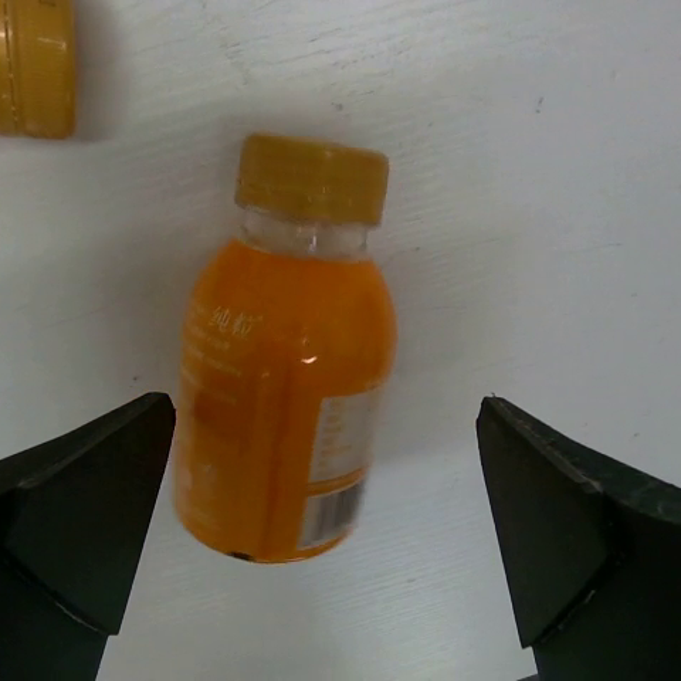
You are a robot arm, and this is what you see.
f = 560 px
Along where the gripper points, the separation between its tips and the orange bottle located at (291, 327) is 0.3 inches.
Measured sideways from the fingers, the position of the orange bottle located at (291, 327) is 0.3 inches left.
